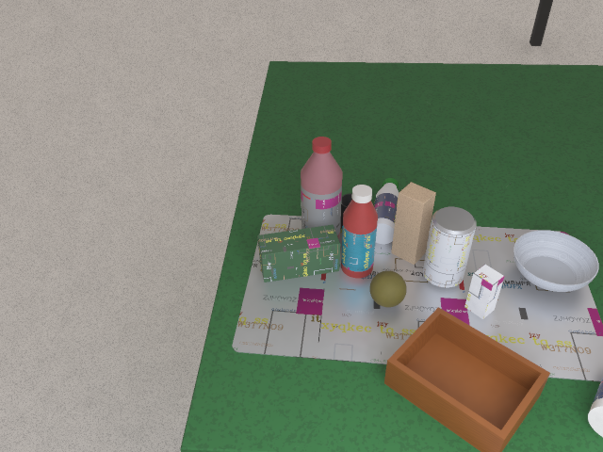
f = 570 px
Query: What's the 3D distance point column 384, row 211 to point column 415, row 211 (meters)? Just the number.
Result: 0.106
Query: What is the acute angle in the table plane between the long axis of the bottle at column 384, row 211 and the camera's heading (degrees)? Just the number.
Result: 13
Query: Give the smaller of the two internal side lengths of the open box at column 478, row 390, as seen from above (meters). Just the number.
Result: 0.108
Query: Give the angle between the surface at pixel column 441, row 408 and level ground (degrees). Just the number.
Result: 90
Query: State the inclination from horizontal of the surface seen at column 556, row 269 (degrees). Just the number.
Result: 0
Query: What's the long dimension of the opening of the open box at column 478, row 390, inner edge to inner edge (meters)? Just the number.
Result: 0.151
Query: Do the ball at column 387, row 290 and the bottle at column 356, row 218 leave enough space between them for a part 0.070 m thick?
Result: No.
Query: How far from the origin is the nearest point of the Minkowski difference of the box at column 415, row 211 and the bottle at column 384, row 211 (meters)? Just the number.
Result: 0.006
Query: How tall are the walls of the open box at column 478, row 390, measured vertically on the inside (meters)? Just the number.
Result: 0.044
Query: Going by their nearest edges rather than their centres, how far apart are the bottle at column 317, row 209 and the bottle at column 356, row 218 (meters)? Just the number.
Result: 0.039
